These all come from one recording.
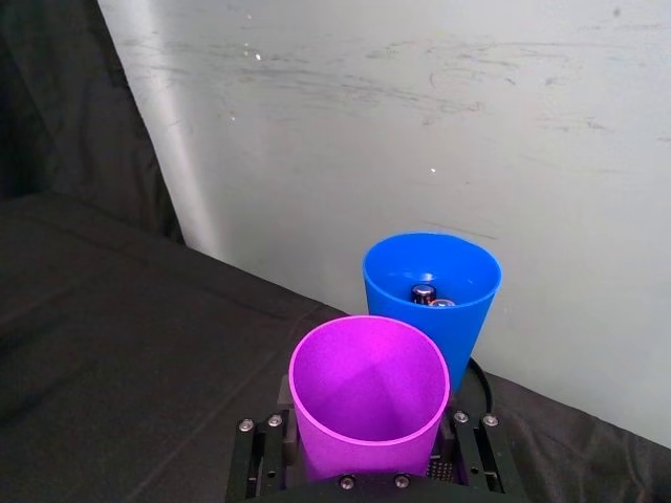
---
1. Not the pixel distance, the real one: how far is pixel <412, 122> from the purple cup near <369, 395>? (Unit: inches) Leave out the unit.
19.9
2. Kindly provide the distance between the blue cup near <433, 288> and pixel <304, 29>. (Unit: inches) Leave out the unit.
21.1
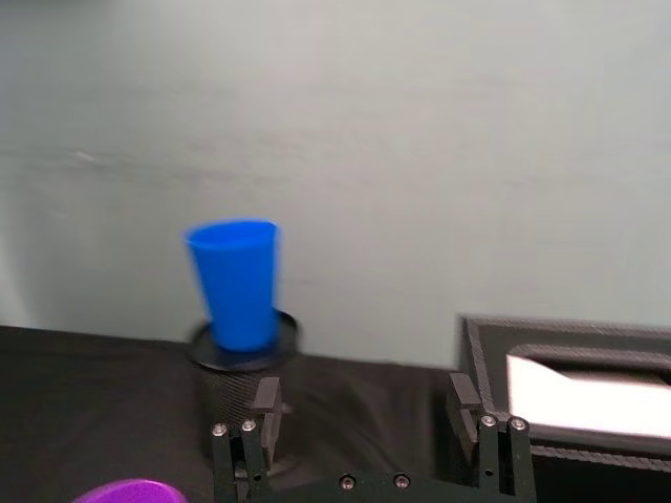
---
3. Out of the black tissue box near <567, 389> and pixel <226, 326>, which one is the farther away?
pixel <226, 326>
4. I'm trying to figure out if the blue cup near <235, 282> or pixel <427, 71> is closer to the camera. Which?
blue cup near <235, 282>
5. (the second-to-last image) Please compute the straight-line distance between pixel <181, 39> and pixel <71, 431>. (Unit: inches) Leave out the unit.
27.1
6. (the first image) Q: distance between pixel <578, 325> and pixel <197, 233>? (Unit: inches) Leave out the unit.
33.4
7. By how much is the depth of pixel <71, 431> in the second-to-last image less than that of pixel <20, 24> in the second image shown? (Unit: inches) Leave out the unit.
14.0
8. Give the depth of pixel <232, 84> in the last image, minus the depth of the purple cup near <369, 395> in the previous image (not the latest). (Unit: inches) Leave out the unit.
19.5
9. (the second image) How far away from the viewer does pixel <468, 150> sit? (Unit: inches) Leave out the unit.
24.7
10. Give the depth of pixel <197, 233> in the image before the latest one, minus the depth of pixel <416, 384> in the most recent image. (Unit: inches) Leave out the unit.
25.5
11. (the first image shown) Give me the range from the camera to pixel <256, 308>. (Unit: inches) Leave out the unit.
17.1
